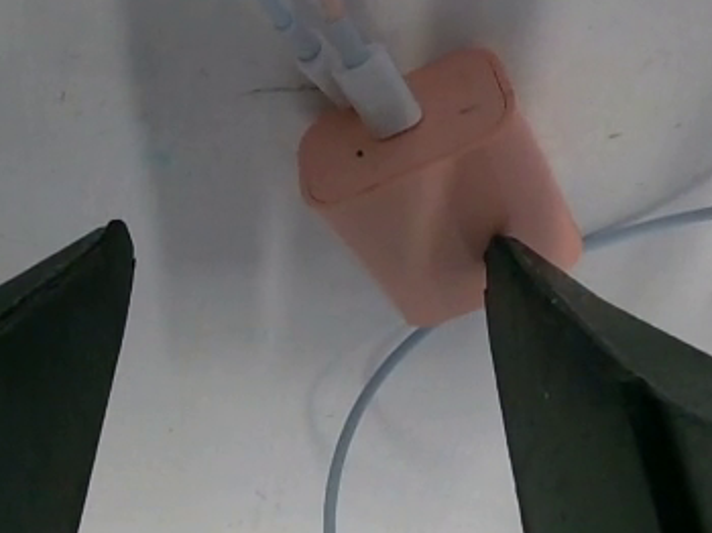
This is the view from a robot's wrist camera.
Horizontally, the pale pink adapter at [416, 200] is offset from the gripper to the right.
